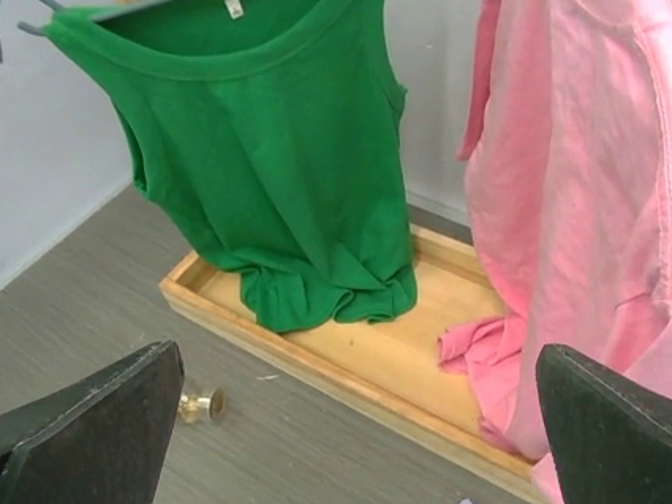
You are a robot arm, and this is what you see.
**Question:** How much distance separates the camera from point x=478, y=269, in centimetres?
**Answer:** Approx. 77 centimetres.

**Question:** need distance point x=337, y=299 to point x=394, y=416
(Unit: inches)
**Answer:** Approx. 7 inches.

